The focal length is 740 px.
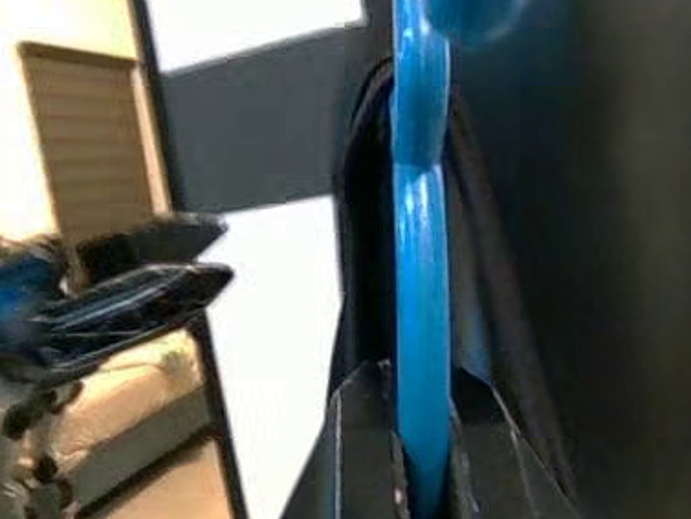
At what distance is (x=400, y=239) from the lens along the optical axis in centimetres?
8.9

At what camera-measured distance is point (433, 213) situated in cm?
8.9

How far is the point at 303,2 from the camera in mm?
1014

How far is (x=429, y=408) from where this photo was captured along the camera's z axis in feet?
0.267

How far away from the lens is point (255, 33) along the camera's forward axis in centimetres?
103.6
